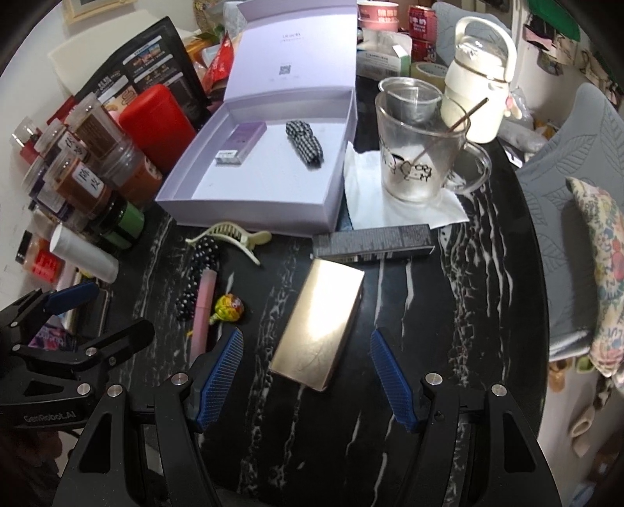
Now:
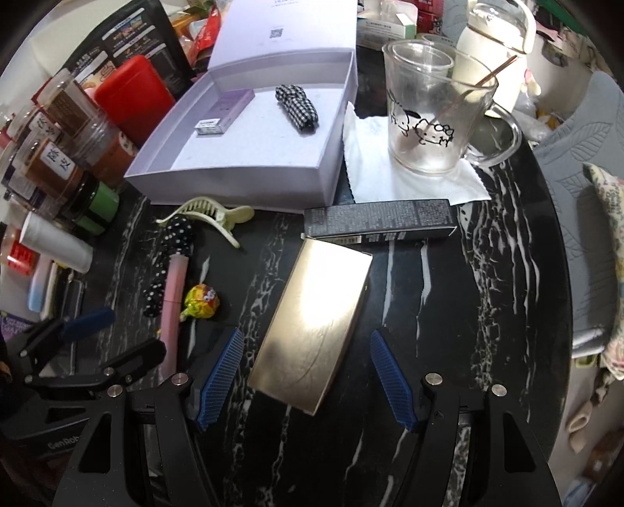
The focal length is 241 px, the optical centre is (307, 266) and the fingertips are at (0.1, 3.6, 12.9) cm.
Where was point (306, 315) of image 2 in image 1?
[314, 317]
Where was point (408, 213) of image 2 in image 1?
[394, 237]
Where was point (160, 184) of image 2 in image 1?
[187, 208]
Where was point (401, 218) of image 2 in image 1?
[388, 241]
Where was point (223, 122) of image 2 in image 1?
[240, 153]
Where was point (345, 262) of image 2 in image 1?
[344, 276]
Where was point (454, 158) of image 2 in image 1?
[435, 188]
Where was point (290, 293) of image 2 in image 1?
[301, 301]
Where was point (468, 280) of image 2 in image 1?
[447, 290]
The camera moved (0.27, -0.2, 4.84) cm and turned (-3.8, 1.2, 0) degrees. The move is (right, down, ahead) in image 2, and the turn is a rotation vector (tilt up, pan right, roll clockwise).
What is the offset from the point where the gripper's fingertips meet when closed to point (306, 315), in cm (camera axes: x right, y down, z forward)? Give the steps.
Match in image 1: (314, 317)
Lens distortion: small
Without the rotation = (314, 317) rotated by (3.8, -1.2, 0) degrees = (309, 300)
Parallax in y = 300 - 315 = -15 px
Pixels from centre = 300 - 266 = 34 px
Depth = (focal length * move down - pixels from centre * move ahead) / parallax = (241 * (-0.2) - 34 * 4.84) / (-15) = (-48.2 - 164.56) / (-15) = -212.76 / (-15) = 14.2 cm
Right of the camera = (x - centre x) * depth / focal length = (306 - 307) * 14.2 / 241 = -0.1 cm
Down from the camera = (y - centre y) * depth / focal length = (315 - 266) * 14.2 / 241 = 2.9 cm
From the fingertips = (right, down, depth) - fingertips = (-0.1, 2.9, 14.2) - (0.1, 3.6, 12.9) = (-0.2, -0.7, 1.3) cm
Between the fingers? maybe
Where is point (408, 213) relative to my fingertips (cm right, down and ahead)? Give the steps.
Match in image 1: (394, 237)
Lens distortion: too large to triangulate
Depth ~ 16.2 cm
Right of the camera ~ 7.4 cm
Down from the camera ~ -3.8 cm
From the fingertips = (right, down, depth) - fingertips = (7.4, -3.8, 16.2) - (0.1, 3.6, 12.9) = (7.3, -7.4, 3.3) cm
Between the fingers? no
